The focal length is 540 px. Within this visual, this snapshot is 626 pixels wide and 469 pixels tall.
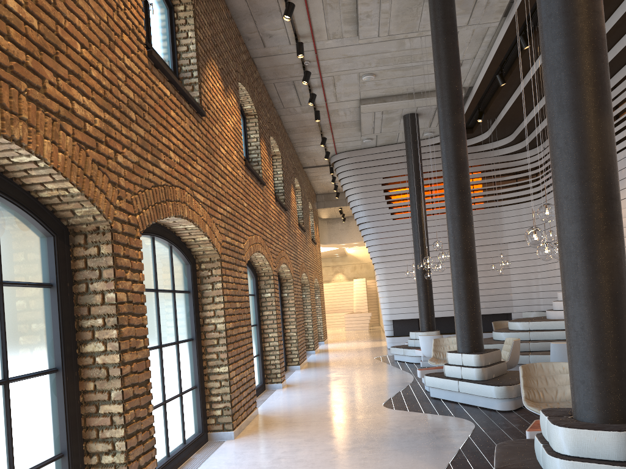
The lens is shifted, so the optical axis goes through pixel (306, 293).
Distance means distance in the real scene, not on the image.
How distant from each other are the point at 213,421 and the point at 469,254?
13.8ft

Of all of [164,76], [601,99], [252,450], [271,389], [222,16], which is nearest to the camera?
[601,99]

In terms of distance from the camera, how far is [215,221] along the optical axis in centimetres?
648

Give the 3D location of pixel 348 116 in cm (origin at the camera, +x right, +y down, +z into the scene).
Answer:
(104, -437, 1333)

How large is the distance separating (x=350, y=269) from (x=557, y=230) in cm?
3372

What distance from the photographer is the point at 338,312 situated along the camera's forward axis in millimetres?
34913

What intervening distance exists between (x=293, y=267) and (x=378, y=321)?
22351 millimetres

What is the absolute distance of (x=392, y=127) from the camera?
46.0ft

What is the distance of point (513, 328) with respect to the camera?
35.5 feet

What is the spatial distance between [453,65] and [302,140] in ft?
25.3

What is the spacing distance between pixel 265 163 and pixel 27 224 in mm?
7302

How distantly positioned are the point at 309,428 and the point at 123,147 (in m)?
4.18

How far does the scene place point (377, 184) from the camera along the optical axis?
16.3 metres

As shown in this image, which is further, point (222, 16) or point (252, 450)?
point (222, 16)

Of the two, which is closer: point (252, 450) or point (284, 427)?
point (252, 450)

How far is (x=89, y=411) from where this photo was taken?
376 centimetres

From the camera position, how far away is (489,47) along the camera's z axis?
33.4 ft

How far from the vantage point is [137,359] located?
4045mm

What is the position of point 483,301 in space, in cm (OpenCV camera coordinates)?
(510, 25, 1551)

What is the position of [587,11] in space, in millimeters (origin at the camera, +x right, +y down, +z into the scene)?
(1712, -1717, 3284)

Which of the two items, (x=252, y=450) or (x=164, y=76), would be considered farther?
(x=252, y=450)

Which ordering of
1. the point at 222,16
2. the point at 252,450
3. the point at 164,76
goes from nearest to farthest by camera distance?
the point at 164,76 → the point at 252,450 → the point at 222,16

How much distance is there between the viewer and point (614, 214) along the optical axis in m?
3.27
